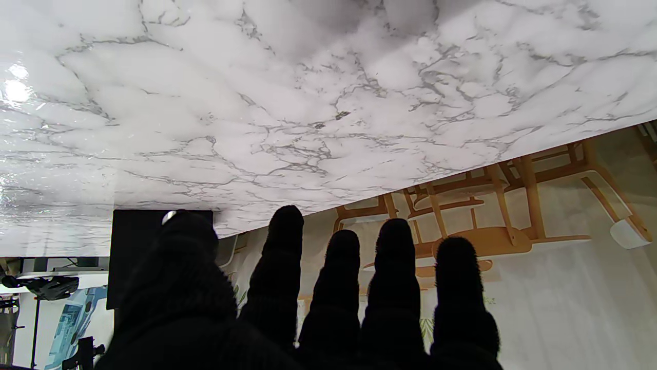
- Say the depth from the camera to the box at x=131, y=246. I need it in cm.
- 42.4 centimeters
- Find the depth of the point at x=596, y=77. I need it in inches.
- 9.0 inches
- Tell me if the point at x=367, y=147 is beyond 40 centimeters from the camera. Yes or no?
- no
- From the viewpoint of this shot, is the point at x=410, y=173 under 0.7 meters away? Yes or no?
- yes
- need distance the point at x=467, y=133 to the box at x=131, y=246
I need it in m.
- 0.486 meters
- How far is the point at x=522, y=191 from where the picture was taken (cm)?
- 56.2 centimeters
